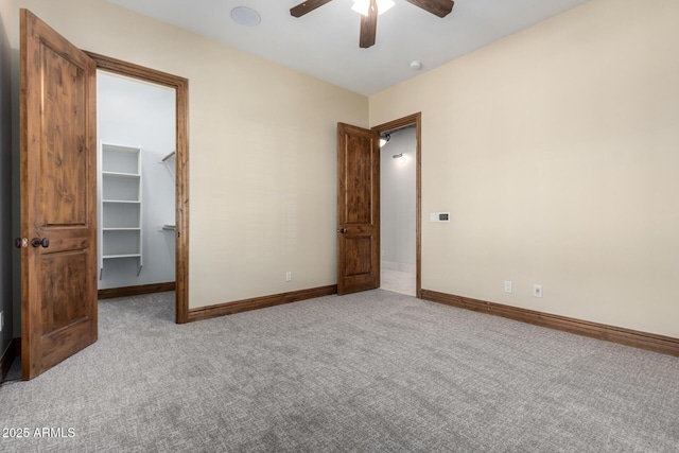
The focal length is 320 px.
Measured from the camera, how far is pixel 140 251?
4258 millimetres

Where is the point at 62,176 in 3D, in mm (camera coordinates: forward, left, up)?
(2289, 1994, 358)

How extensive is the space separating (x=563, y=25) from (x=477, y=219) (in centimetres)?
194

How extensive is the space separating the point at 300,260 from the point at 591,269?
9.87 ft

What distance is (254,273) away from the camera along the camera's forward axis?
367 cm

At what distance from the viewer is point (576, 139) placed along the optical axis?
284 cm

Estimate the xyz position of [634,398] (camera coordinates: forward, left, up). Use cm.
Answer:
(178, -165, -96)

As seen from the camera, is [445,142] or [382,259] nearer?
[445,142]

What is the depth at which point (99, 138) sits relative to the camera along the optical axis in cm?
413

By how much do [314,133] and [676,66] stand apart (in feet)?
11.2

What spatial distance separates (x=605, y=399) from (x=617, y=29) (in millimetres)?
2845

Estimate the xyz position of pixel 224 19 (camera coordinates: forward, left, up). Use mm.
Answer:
(2990, 1081, 1942)

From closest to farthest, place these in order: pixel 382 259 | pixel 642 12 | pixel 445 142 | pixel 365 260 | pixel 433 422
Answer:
pixel 433 422 < pixel 642 12 < pixel 445 142 < pixel 365 260 < pixel 382 259

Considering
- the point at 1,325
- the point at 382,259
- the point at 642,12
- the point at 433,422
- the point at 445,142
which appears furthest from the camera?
the point at 382,259

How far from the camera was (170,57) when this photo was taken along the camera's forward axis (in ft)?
10.2

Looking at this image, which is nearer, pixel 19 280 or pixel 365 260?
pixel 19 280

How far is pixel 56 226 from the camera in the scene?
7.34 feet

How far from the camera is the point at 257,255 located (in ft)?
12.1

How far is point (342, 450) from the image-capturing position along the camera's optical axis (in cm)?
138

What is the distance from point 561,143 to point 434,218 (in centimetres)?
153

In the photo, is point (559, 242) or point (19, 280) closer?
point (19, 280)

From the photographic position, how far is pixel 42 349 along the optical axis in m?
2.08

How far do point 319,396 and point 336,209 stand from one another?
289 cm
